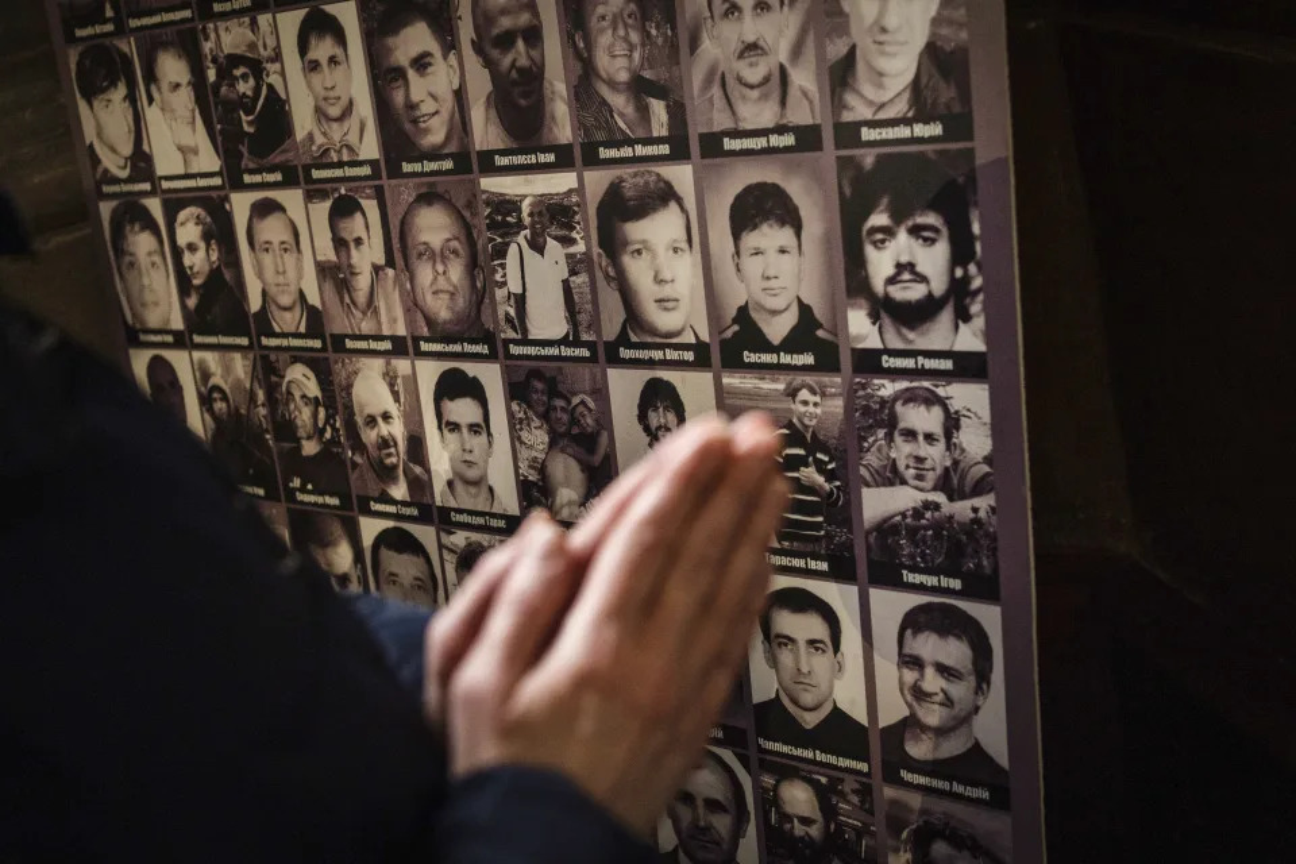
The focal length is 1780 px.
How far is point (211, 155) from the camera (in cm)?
124.2
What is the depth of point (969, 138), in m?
0.95
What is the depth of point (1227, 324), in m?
1.08
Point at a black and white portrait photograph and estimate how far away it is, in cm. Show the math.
Location: (913, 261)
Edge pixels: (899, 153), (924, 369)
Span in pixels = √((924 - 899)² + (369 - 153)²) = 217 px
Actual span ≈ 12.0 cm
Depth = focal length × actual span / span in pixels = 1780 × 12.0 / 217 = 98.4 cm
